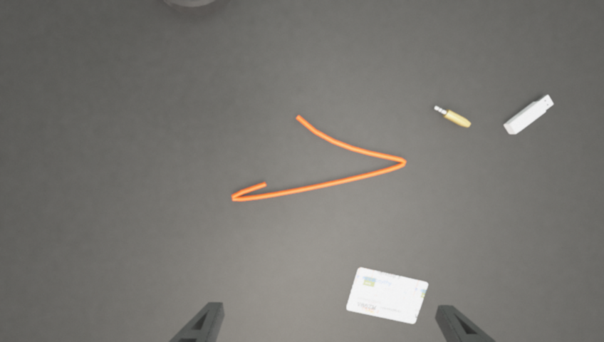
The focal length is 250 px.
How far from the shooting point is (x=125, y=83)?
254 millimetres

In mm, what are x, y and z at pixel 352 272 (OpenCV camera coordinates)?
(58, 117, 293)

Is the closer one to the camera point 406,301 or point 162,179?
point 162,179

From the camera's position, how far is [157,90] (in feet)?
0.841

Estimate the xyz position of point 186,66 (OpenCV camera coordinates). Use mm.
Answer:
(-116, -104, 254)

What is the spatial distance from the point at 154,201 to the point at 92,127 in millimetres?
94

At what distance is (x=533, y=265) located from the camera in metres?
0.302

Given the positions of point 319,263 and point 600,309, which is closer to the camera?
point 319,263

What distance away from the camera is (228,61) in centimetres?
25.6

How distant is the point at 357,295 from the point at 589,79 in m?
0.346

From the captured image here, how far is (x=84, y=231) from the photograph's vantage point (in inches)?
10.73

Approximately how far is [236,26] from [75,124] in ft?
0.621

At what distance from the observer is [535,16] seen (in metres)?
0.263

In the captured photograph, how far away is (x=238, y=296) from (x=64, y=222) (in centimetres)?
20.1

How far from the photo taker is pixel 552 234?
298 mm

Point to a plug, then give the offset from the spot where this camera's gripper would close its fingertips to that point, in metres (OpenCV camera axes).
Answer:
(453, 117), offset (0.146, -0.116, 0.156)

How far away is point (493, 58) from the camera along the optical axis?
0.877 feet

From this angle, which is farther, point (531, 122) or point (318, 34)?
point (531, 122)

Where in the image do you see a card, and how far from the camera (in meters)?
(387, 295), 0.298 meters
